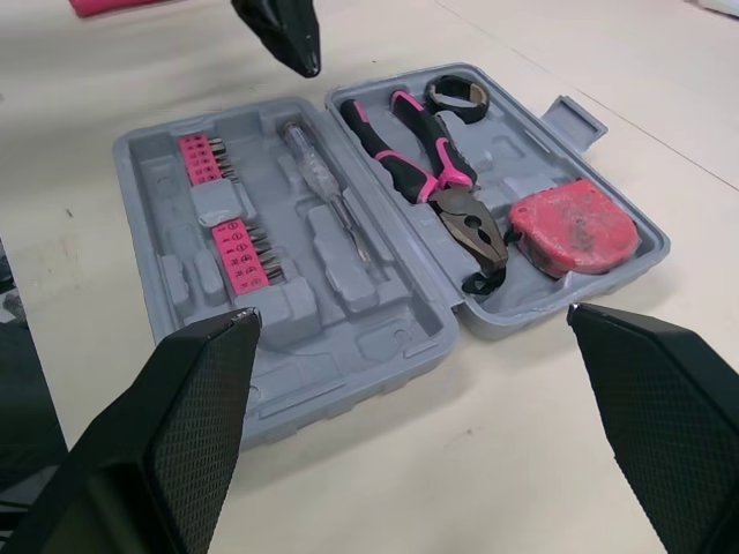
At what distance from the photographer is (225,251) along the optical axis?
0.717 ft

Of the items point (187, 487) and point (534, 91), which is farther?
point (534, 91)

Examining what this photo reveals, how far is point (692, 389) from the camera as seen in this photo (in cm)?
6.4

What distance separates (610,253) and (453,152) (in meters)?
0.10

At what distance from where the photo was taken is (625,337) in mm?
81

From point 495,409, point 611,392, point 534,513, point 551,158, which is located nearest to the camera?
point 611,392

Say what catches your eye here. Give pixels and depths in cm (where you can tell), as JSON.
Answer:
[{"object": "red tape measure", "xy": [574, 226], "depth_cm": 23.1}, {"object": "pink-handled pliers", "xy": [455, 207], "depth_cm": 24.4}, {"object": "black tape roll", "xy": [458, 97], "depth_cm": 32.0}, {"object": "thin clear screwdriver", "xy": [326, 186]}]

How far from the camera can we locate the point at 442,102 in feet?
1.00

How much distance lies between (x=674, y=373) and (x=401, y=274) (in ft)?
0.51

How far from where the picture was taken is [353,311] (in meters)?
0.20

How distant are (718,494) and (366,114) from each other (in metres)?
0.28

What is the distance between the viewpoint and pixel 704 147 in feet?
1.04

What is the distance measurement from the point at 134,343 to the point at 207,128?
14.2 cm

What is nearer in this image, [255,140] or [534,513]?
[534,513]

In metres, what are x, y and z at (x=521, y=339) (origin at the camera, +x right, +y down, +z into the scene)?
(0.069, 0.026, 0.209)

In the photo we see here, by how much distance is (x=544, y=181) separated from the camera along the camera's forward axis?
26.1 centimetres

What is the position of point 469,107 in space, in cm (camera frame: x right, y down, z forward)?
(6.5, -11.8, 30.4)

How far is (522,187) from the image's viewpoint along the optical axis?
25.7cm
